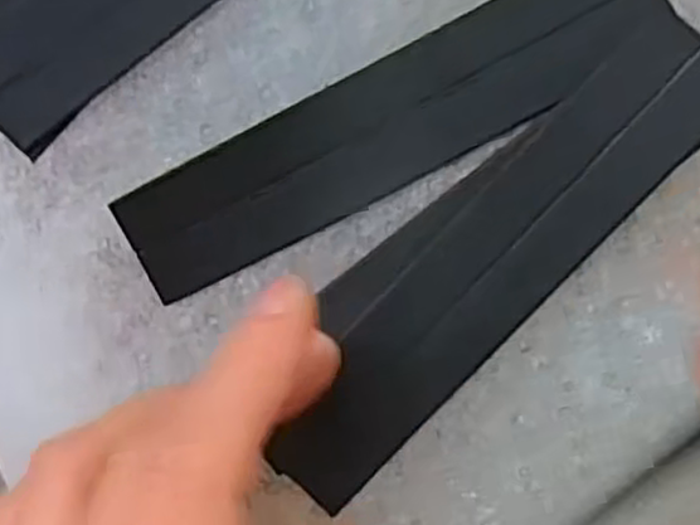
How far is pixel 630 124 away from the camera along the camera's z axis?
200 millimetres

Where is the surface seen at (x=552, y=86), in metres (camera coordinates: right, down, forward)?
(0.042, -0.037, 0.204)

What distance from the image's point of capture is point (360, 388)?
0.195 metres

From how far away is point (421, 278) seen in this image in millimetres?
198

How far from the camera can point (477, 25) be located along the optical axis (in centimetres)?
20.8

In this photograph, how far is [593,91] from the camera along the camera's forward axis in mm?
203

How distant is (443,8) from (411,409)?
89mm

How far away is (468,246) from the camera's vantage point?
200 mm

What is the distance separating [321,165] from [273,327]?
0.201 feet

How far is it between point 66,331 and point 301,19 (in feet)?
0.288

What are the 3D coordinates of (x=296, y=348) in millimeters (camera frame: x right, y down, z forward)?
(-9, 14, 148)

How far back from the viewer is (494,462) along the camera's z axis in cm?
19.7

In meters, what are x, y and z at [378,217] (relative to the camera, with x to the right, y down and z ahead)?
(0.006, -0.009, 0.203)

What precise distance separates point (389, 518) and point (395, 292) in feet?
0.162

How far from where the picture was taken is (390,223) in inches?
8.00

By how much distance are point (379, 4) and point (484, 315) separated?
7.3 cm

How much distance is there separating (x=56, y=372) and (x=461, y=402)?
0.299ft

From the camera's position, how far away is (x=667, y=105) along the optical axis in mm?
199
